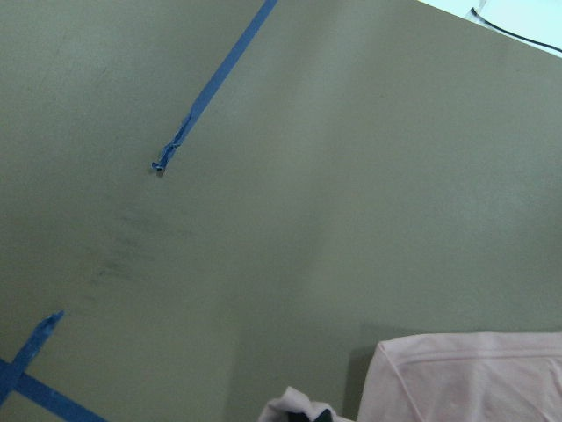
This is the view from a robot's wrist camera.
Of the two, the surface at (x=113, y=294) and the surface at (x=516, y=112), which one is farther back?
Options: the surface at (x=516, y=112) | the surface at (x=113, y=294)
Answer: the surface at (x=516, y=112)
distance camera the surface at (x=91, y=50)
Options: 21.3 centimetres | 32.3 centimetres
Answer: 32.3 centimetres
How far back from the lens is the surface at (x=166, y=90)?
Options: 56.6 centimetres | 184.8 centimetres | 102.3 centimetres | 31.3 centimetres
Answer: 31.3 centimetres
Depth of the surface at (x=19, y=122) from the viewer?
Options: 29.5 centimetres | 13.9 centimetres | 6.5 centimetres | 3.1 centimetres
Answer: 29.5 centimetres
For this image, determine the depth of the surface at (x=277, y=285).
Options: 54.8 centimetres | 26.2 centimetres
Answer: 26.2 centimetres
